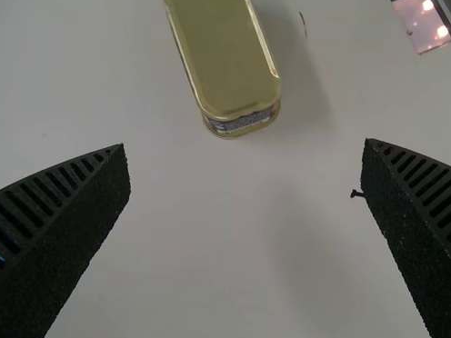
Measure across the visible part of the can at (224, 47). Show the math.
Physical size ~ 5.0 cm
Opposite edges: (183, 63), (262, 34)
Apparent size = sqrt((262 - 183)**2 + (63 - 34)**2) = 84 px
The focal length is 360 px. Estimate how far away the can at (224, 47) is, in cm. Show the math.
Distance from the camera = focal length * physical size / apparent size = 360 * 5.0 / 84 = 21.4 cm
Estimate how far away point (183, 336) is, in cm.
23.5
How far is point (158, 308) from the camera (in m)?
0.237
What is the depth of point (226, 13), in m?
0.213
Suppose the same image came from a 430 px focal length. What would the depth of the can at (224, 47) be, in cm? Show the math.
Distance from the camera = focal length * physical size / apparent size = 430 * 5.0 / 84 = 25.6 cm
